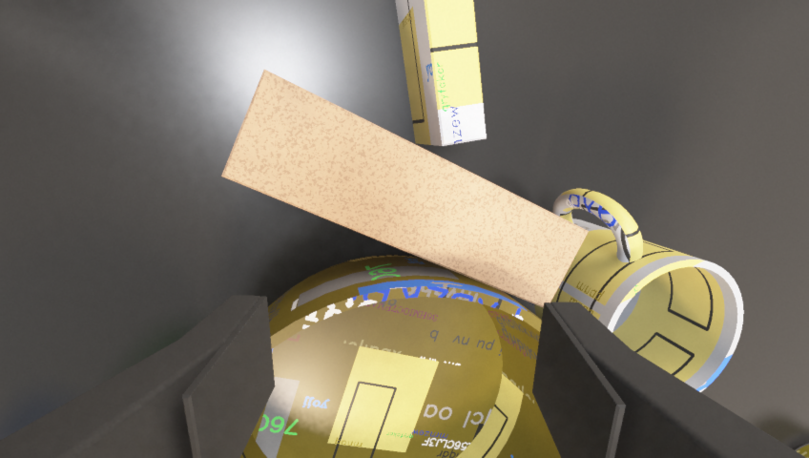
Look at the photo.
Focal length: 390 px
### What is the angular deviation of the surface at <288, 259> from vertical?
approx. 90 degrees

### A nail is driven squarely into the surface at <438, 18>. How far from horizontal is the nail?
approx. 90 degrees

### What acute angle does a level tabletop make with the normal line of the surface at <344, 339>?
approx. 90 degrees

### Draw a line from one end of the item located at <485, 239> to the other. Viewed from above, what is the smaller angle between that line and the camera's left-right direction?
approx. 26 degrees

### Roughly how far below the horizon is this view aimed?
approx. 72 degrees

